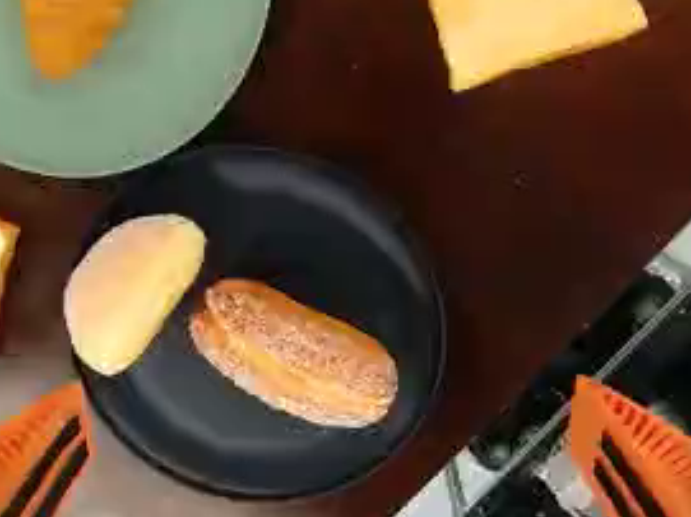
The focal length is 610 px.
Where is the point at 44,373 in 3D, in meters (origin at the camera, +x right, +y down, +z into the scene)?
(-0.222, 0.085, 0.443)

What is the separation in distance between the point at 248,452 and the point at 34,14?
31.7 cm

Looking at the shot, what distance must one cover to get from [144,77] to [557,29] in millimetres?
244

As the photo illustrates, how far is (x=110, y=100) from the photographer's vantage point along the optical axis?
37.7cm

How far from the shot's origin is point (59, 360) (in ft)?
1.444

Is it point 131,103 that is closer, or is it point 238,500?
point 131,103

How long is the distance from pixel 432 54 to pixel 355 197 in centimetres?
9.7

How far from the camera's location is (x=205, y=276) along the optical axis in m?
0.408

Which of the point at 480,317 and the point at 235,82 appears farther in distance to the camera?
the point at 480,317

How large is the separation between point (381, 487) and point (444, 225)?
20.7 cm

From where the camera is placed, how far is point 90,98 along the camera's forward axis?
1.238 ft

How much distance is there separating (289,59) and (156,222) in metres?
0.129

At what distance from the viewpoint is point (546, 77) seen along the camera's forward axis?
0.375m

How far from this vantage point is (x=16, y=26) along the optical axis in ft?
1.202

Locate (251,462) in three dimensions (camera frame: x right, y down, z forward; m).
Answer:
(-0.070, 0.152, 0.447)

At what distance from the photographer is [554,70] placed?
1.226ft

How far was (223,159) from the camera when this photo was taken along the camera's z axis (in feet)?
1.252

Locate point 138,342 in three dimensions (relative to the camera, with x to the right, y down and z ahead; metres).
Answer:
(-0.130, 0.053, 0.379)

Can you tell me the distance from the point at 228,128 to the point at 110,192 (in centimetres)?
9.3

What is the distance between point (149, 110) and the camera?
0.378 meters
